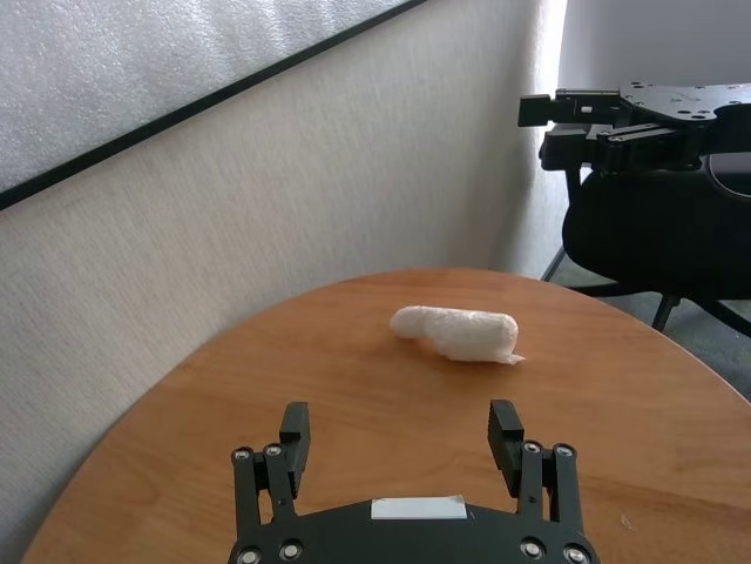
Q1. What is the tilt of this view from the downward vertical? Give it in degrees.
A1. 54°

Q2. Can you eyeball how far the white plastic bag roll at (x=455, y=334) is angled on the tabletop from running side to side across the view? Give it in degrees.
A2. 22°

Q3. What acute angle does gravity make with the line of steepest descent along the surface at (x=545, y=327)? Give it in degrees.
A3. 90°

